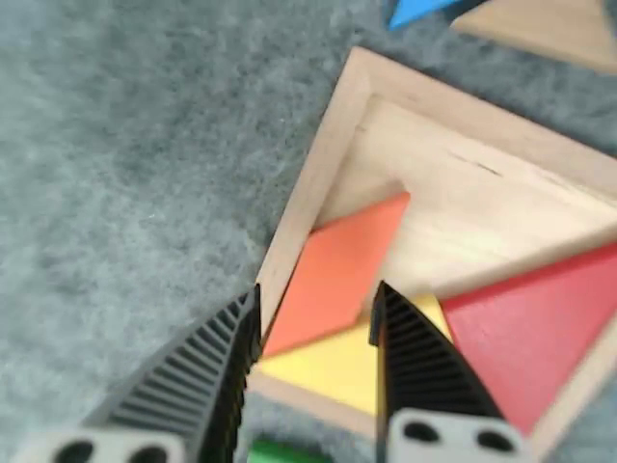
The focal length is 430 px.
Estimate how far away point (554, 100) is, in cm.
13.1
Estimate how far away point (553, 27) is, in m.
0.117
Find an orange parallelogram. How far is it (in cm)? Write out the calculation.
Pixel: (337, 271)
Edge pixels: (299, 258), (370, 289)
Apparent span = √((370 - 299)² + (289 - 258)²) = 77 px
Actual span ≈ 2.6 cm
Depth = focal length × actual span / apparent span = 430 × 2.6 / 77 = 14.5 cm
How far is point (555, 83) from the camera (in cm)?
13.0
